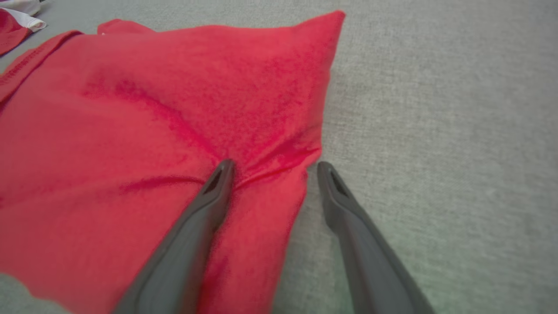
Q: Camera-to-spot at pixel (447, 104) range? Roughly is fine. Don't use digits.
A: One hundred six millimetres
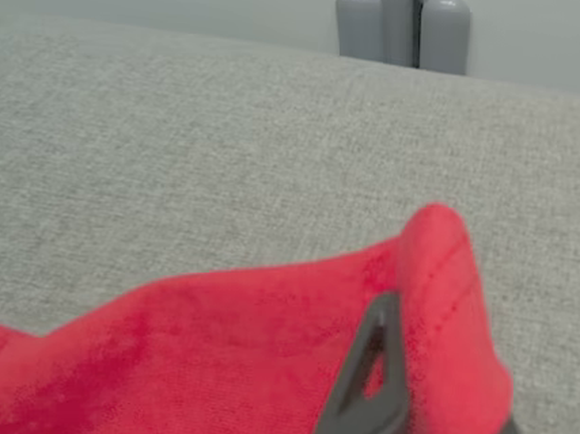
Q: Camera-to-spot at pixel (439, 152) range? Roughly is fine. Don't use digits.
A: Two hundred twenty millimetres
